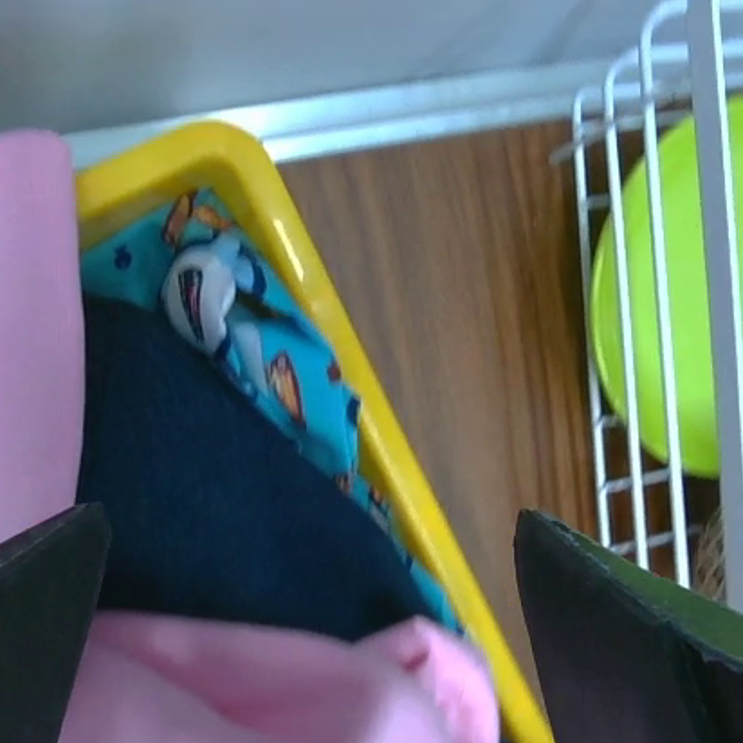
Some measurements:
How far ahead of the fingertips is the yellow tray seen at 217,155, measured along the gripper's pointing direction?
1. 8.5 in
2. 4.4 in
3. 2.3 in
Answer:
2
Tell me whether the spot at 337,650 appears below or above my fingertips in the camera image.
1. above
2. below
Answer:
2
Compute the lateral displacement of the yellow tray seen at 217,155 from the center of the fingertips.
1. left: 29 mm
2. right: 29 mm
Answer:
1
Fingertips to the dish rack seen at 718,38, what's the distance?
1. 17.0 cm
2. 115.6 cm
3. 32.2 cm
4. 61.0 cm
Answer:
1
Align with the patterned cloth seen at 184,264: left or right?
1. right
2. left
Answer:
2
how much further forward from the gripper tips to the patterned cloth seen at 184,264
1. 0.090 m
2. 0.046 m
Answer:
1
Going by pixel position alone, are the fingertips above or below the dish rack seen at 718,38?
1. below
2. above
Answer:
1
